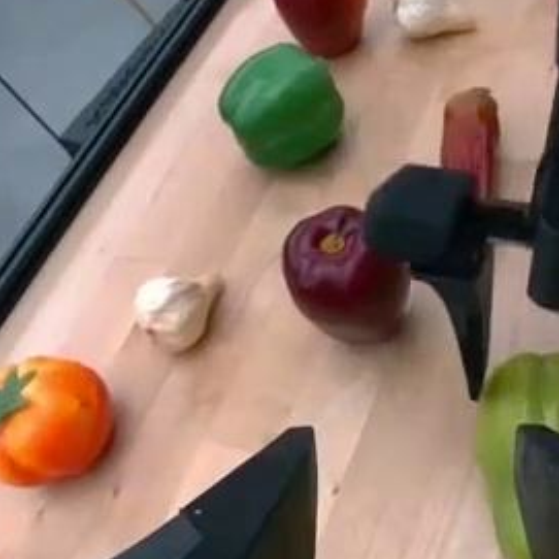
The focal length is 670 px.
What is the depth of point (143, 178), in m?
0.552
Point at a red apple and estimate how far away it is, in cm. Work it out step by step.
Position in the image: (347, 281)
Opposite edges: (300, 221), (390, 336)
Span in pixels = sqrt((390 - 300)**2 + (336 - 221)**2) = 146 px
Actual span ~ 8.5 cm
Depth = focal length * actual span / span in pixels = 670 * 8.5 / 146 = 39.0 cm
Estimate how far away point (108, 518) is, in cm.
40.0
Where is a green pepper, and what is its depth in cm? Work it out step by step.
Position in the image: (283, 104)
Opposite edges: (252, 58), (317, 156)
Span in pixels = sqrt((317 - 252)**2 + (156 - 58)**2) = 118 px
Actual span ~ 8.1 cm
Depth = focal length * actual span / span in pixels = 670 * 8.1 / 118 = 46.0 cm
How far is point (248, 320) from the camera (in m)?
0.450
